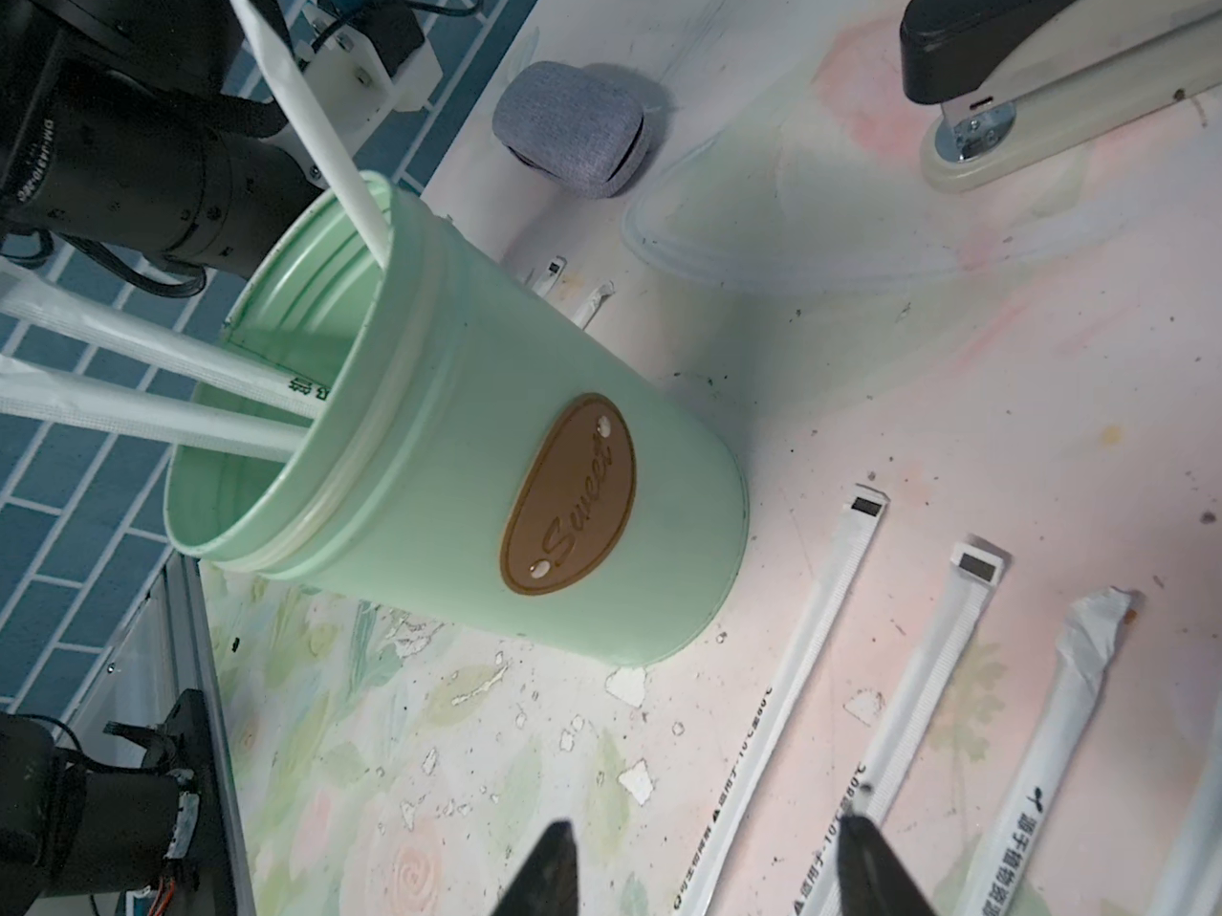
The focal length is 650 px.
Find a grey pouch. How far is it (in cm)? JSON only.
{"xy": [569, 121], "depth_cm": 39.0}
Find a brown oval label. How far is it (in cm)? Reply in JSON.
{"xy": [569, 519], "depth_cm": 18.6}
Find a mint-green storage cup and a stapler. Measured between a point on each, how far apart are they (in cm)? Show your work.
Mint-green storage cup: at (454, 368), depth ≈ 15.3 cm
Stapler: at (1136, 6), depth ≈ 19.4 cm
Gap across the image ≈ 21.9 cm
Depth gap = 19.4 − 15.3 = 4.1 cm
Straight-line distance = √(gap across the image² + depth gap²) = √(21.9² + 4.1²) = 22.3 cm
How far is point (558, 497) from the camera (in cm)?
18.2
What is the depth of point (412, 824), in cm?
31.0
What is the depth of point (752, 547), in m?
0.253
